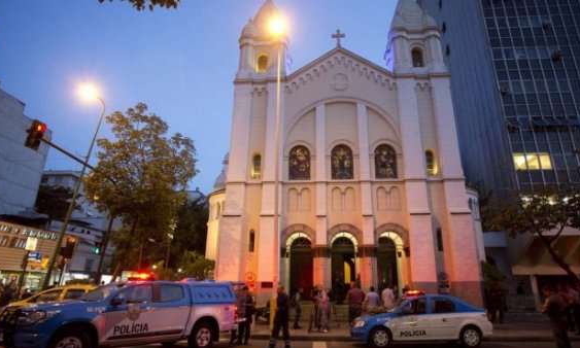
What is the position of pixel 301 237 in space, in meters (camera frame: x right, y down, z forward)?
(0.73, 3.99, 21.22)

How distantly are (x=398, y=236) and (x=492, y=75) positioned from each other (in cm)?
2630

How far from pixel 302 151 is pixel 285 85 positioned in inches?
200

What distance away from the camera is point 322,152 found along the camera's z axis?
72.7 ft

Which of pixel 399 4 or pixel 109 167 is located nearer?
pixel 109 167

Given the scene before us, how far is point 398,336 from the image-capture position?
32.5 ft

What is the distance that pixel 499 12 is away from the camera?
3951cm

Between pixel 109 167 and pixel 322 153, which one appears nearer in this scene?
pixel 109 167

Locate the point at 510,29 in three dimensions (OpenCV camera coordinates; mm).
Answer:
(25425, -16669, 38404)

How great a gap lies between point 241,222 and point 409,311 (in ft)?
41.8

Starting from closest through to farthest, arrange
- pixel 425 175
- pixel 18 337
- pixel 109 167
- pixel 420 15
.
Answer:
pixel 18 337, pixel 109 167, pixel 425 175, pixel 420 15

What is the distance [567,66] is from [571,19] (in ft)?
23.7

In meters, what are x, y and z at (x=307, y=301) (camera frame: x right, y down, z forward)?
(1.05, 7.50, 19.75)

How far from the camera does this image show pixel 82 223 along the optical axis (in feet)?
143

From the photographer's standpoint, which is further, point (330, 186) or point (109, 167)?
point (330, 186)

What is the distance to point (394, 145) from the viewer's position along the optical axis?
2217cm

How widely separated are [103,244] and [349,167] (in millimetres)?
14748

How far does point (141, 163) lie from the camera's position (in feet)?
60.2

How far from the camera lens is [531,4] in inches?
1548

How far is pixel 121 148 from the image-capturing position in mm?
17934

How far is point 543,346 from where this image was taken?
32.8 ft

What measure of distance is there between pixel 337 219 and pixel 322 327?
27.3 ft

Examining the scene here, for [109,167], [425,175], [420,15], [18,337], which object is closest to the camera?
[18,337]
